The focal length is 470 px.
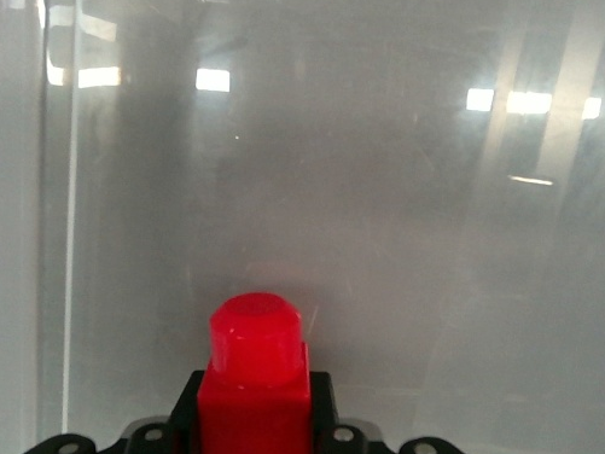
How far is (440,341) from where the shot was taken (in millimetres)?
150

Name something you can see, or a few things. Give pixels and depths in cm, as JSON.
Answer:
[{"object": "red block", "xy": [254, 341], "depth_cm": 12.4}]

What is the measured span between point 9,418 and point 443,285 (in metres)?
0.169

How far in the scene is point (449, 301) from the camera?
5.78 inches

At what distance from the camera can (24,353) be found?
16.7 cm

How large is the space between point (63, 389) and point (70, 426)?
16 millimetres

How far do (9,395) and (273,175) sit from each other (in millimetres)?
134

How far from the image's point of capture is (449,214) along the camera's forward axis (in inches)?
5.55

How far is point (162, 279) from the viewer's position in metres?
0.155

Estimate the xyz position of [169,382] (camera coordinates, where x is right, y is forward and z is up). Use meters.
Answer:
(-0.047, 0.164, -0.055)

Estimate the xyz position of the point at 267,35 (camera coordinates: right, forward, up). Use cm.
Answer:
(-1.0, 13.4, 5.5)

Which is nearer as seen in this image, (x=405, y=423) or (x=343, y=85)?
(x=343, y=85)

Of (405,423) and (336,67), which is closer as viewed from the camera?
(336,67)

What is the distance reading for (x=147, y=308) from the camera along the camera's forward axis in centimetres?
15.8

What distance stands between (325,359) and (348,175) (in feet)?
0.202

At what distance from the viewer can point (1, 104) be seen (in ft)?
0.485

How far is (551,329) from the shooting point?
146 mm
